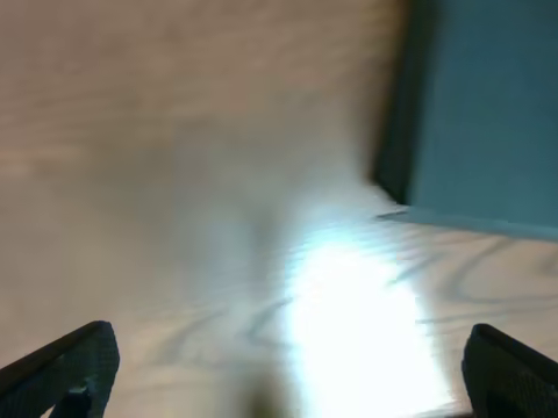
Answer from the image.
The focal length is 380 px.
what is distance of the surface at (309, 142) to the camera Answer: 33.4 cm
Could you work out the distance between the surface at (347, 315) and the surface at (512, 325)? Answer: 17.2 cm
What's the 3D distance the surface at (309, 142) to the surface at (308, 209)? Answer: 6.2 cm
